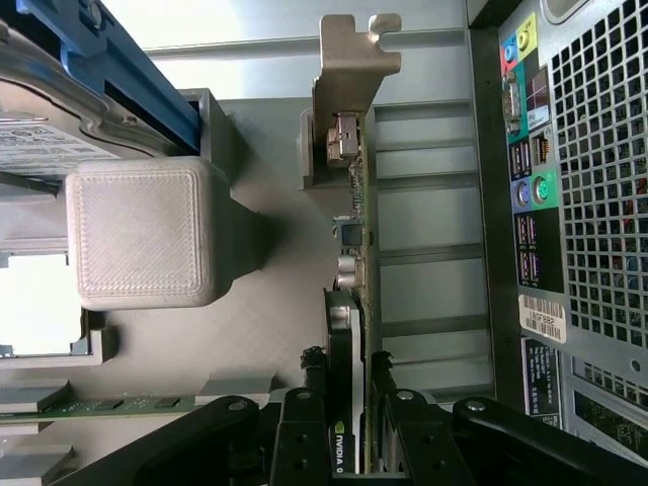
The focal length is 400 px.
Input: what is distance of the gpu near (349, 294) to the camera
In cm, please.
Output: 15.2 centimetres
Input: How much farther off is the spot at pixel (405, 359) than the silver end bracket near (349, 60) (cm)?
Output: 12.9 centimetres
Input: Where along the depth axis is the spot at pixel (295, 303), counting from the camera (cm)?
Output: 21.5 centimetres
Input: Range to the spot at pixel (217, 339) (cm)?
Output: 21.4 centimetres
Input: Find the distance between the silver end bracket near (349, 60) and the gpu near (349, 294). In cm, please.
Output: 8.6 centimetres
